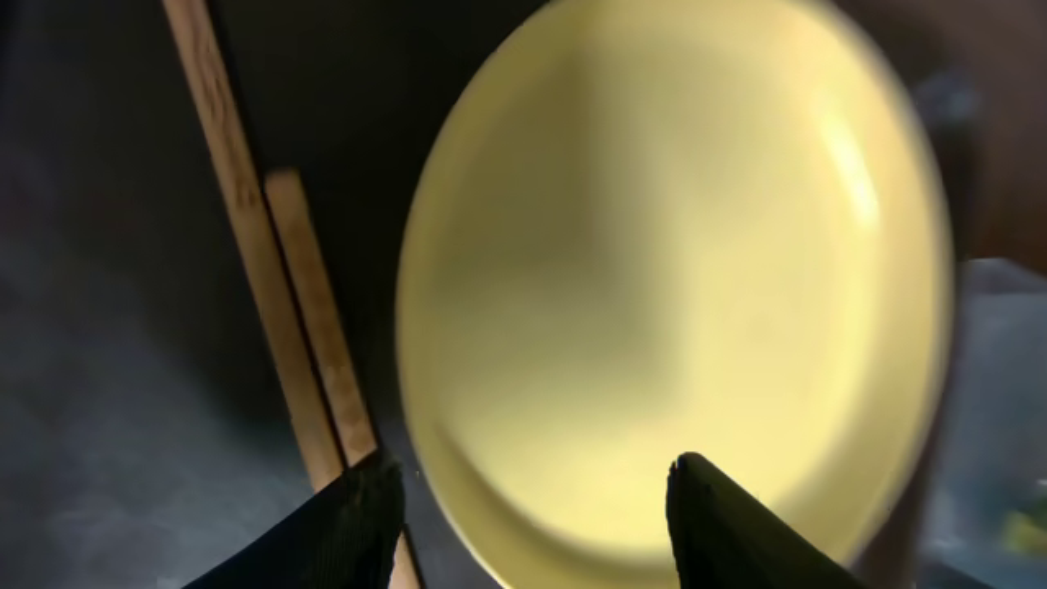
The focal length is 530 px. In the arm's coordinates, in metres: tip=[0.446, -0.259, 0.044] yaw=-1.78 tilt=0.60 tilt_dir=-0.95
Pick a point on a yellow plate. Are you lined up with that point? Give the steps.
Yellow plate: at (674, 270)
Where the gripper would land if lowered straight down: (456, 427)
Error right in the picture ~ 0.065 m
Error up in the picture ~ 0.039 m
Picture right, in the arm's axes = (cos(yaw), sin(yaw)) = (cos(-1.78), sin(-1.78)) = (-0.208, -0.978)
Picture up, in the arm's axes = (-sin(yaw), cos(yaw)) = (0.978, -0.208)
Move = error right * picture right + error up * picture up = 0.065 * (-0.208, -0.978) + 0.039 * (0.978, -0.208) = (0.025, -0.072) m
Target = tip + move = (0.446, -0.259) + (0.025, -0.072) = (0.471, -0.331) m
Distance to move = sqrt(0.025**2 + (-0.072)**2) = 0.076 m
Lined up (within 0.02 m)? 0.076 >= 0.02, so no
